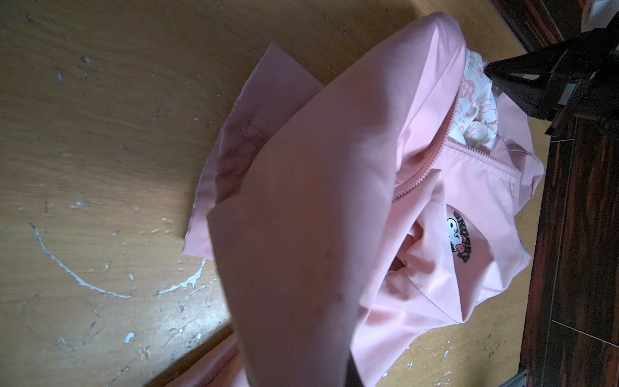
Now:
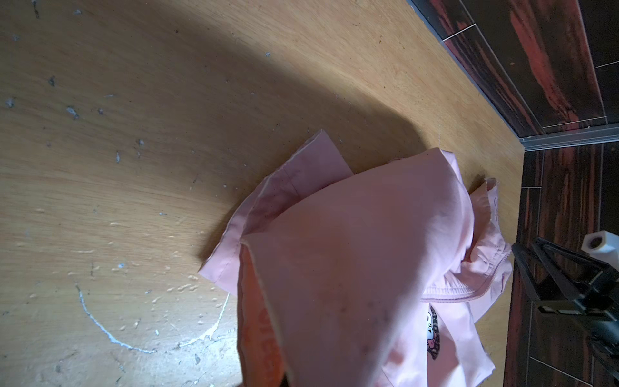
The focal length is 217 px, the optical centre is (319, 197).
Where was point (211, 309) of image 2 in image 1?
[191, 255]
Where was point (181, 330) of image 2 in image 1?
[159, 276]
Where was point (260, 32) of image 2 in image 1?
out of view
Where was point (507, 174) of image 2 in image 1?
[535, 124]
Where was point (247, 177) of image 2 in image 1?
[222, 110]
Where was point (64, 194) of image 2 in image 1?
out of view
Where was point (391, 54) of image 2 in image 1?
out of view
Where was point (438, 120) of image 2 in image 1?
hidden
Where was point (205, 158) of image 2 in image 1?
[169, 84]
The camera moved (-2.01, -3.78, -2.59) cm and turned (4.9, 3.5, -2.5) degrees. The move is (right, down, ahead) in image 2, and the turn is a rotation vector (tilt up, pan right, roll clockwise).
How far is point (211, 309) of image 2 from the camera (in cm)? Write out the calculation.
In image 1: (191, 255)
Lens distortion: small, but non-square pixels can throw off triangulation
Estimated depth ≈ 18.9 cm
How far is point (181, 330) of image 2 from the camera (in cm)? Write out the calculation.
In image 1: (159, 276)
Lens distortion: small, but non-square pixels can throw off triangulation
Estimated depth ≈ 17.7 cm
